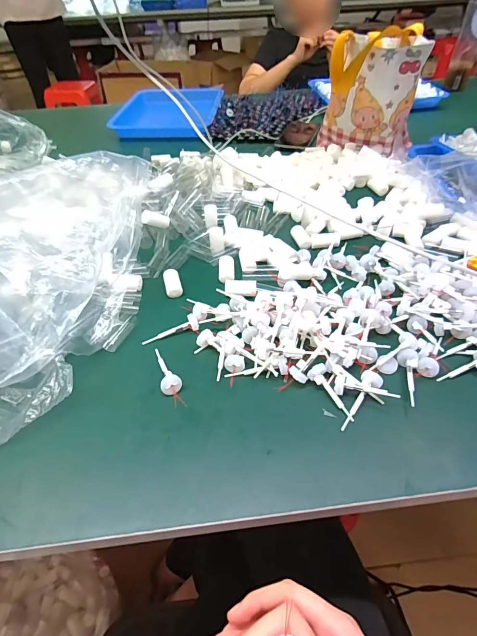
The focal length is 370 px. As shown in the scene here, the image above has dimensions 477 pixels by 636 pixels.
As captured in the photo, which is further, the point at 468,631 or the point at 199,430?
the point at 468,631

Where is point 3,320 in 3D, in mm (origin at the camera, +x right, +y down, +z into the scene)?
(-236, 3, 374)

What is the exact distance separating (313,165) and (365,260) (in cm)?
29.3

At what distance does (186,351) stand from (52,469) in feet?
0.562

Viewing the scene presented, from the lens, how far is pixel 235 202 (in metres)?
0.625

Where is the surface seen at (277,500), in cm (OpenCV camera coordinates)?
(3.2, 14.9, 30.6)

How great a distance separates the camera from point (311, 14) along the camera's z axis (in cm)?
132.9

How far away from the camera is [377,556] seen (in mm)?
915

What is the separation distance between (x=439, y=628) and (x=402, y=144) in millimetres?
896

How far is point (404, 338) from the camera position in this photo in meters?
0.397

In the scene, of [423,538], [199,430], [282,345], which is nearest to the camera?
[199,430]

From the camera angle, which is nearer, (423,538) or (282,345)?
(282,345)

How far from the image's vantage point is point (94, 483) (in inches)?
12.78

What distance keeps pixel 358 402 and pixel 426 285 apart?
0.615 feet

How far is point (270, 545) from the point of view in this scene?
468mm

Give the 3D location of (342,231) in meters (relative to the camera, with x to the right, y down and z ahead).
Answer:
(0.161, -0.134, 0.580)

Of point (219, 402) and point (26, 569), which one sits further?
point (26, 569)

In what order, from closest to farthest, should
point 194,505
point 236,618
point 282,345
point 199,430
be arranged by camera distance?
point 236,618 < point 194,505 < point 199,430 < point 282,345

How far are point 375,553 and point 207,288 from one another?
835 mm

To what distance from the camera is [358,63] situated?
2.157ft

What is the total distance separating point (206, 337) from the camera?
0.424 meters

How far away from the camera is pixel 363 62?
686mm

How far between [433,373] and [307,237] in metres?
0.273
